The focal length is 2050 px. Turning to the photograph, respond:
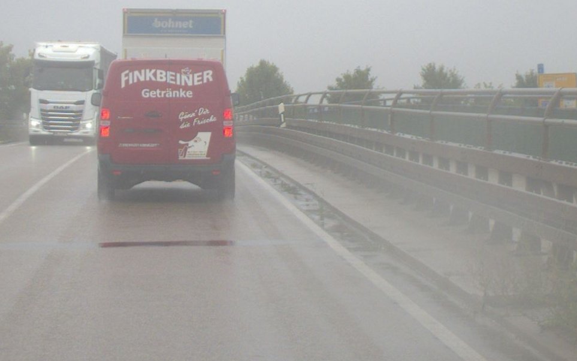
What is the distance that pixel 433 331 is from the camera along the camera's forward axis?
1289cm

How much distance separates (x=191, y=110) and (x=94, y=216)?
9.94ft

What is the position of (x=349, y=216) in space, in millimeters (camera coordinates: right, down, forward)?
(737, 424, 24870)

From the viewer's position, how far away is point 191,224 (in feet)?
86.7

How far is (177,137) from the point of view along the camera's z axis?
26.1m

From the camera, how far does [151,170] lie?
26356 millimetres

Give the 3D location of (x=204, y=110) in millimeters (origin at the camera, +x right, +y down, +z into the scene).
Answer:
(-1074, -886, 26309)

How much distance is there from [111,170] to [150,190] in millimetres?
567

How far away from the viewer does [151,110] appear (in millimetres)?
26313

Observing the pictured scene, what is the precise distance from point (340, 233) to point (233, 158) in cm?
553

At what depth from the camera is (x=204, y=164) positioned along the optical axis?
86.4ft

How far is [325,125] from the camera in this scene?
139ft

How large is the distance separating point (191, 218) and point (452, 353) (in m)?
14.9

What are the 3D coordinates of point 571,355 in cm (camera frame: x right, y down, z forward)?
(155, 94, 1130)

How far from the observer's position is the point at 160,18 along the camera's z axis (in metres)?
49.5

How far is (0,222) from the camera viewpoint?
22.5 meters
